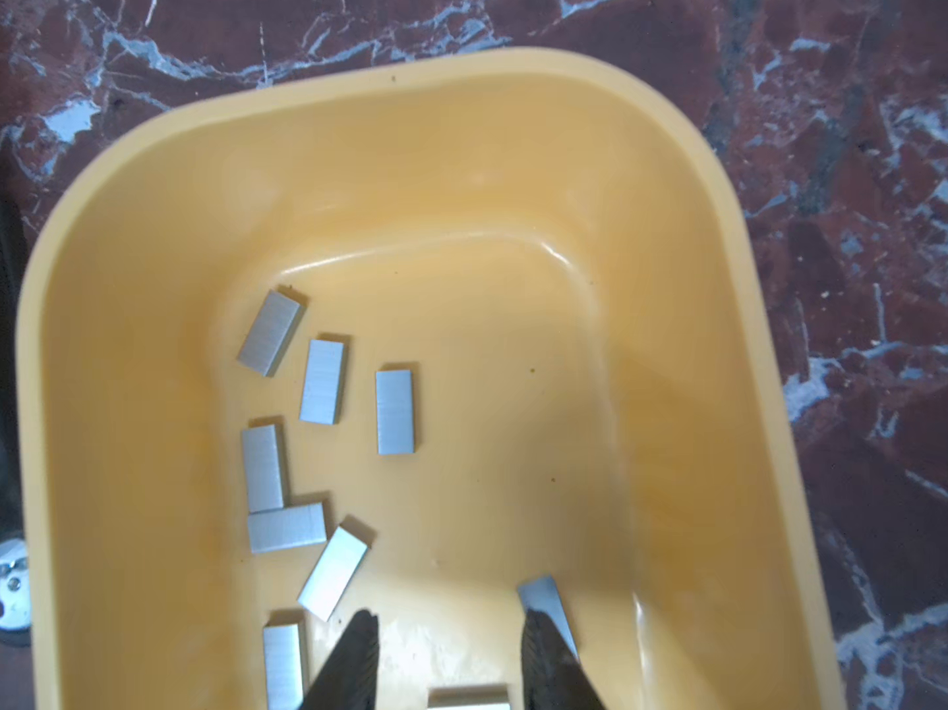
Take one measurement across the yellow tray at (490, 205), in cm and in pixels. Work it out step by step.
Real size ≈ 16.6 cm
Edge pixels: (22, 443), (782, 402)
Size in the image = √((782 − 22)² + (443 − 402)²) = 761 px
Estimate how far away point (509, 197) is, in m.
0.151
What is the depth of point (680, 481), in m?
0.132
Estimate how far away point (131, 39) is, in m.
0.177
